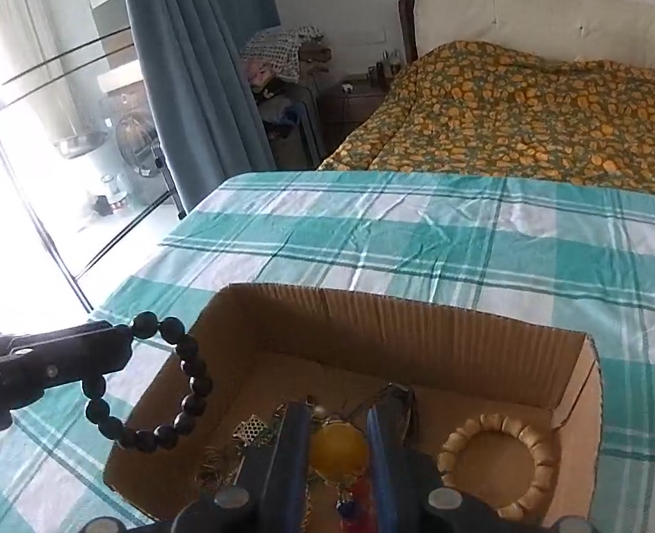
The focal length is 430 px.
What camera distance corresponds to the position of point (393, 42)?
2.207m

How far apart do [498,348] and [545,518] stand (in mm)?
125

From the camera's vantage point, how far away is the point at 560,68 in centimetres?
162.3

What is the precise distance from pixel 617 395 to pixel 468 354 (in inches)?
5.76

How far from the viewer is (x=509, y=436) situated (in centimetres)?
28.3

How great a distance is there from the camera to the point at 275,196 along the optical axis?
698mm

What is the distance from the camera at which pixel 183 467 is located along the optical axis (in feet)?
1.022

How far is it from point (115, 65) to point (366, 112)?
5.406 feet

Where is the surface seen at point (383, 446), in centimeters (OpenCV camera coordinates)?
(1.3, 4.2, 9.3)

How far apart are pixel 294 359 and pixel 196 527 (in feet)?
1.088

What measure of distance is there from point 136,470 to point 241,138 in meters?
1.840

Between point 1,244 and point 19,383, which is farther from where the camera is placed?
point 1,244

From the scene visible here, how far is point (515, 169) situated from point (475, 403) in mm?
1080

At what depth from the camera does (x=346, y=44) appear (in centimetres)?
233.2

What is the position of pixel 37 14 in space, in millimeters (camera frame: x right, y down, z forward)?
(-2030, -1829, 2104)

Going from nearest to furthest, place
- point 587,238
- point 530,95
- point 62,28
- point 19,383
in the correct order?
point 19,383 → point 587,238 → point 530,95 → point 62,28

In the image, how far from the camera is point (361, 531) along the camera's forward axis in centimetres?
20.2

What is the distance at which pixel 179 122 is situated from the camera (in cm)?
171.2

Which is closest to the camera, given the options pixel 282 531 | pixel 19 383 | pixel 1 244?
pixel 282 531

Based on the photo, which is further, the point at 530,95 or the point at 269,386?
the point at 530,95

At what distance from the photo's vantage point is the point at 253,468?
0.085m

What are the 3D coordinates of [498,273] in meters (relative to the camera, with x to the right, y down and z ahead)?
(0.186, 0.005, 0.439)

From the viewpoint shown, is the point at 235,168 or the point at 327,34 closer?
the point at 235,168
